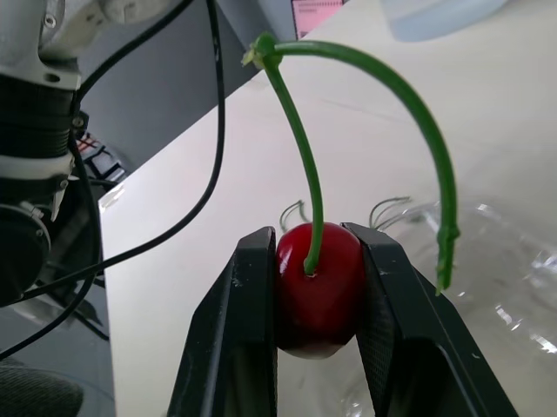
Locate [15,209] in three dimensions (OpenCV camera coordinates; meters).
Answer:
(-0.149, -0.001, 0.190)

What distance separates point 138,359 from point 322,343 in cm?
30.3

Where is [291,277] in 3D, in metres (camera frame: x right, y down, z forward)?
(0.002, 0.014, 0.073)

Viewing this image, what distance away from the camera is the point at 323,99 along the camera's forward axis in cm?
48.0

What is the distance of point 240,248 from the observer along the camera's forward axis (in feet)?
0.25

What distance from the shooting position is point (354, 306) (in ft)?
0.24

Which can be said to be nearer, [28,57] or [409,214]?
[28,57]

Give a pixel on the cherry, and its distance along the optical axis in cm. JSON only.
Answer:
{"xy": [318, 292], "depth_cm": 7.1}

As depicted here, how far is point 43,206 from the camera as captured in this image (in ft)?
0.68

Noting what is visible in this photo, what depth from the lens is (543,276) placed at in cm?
19.1

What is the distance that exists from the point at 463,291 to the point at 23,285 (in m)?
0.27

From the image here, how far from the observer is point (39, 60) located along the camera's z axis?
0.551ft

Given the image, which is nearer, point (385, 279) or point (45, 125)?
point (385, 279)

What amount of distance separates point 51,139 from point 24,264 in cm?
7.7

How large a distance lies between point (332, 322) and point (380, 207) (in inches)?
9.26

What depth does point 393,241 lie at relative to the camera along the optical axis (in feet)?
0.26

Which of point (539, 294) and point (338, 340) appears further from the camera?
point (539, 294)

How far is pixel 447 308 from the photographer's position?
6.2 cm
